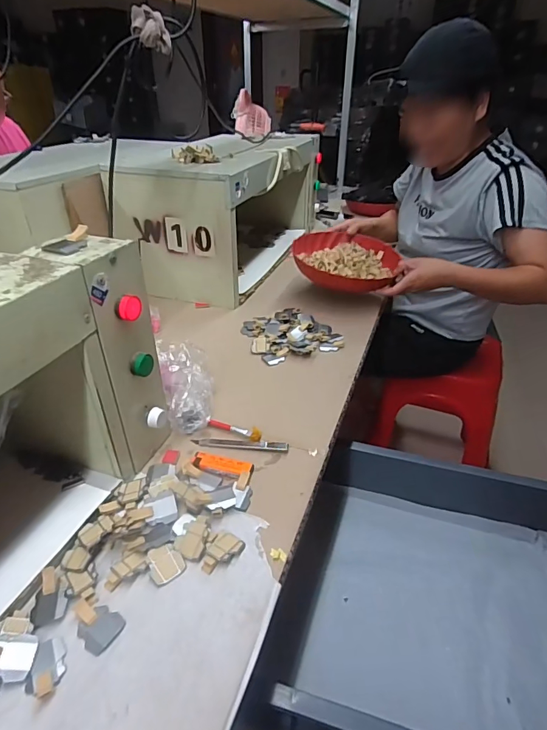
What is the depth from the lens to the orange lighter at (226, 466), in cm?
56.3
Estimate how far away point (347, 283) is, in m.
0.966
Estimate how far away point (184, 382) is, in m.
0.597
